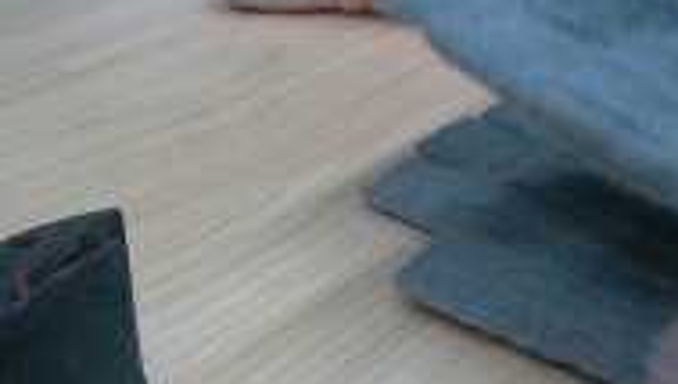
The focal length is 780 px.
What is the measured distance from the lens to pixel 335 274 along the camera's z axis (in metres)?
0.207

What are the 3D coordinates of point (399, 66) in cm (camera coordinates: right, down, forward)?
(2.5, -5.0, 31.2)

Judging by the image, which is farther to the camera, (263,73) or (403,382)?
(263,73)

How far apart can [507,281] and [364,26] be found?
7.77 inches

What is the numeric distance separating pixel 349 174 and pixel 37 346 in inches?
7.04

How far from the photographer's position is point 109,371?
0.274 feet

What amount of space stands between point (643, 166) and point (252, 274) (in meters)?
0.111

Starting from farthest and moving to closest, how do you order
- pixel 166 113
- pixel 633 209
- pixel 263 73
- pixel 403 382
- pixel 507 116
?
pixel 263 73, pixel 166 113, pixel 507 116, pixel 633 209, pixel 403 382

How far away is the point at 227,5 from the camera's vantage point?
0.394 m

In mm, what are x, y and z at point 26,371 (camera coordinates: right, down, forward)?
(-27, 16, 72)

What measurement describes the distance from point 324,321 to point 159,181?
0.092m

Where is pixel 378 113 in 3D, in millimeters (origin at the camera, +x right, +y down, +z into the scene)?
(15, -28, 281)

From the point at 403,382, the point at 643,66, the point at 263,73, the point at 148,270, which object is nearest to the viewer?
the point at 643,66

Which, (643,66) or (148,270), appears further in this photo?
(148,270)

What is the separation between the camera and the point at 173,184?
25.6cm

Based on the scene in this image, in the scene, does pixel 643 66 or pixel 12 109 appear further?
pixel 12 109

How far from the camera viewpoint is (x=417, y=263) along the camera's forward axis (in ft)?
0.634

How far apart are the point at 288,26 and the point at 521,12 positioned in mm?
204

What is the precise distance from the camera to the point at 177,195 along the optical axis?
250 mm

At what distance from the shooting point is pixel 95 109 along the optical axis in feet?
1.020

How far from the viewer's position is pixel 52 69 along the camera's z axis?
0.347 m

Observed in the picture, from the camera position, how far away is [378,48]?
1.082ft

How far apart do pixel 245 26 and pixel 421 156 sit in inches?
6.04
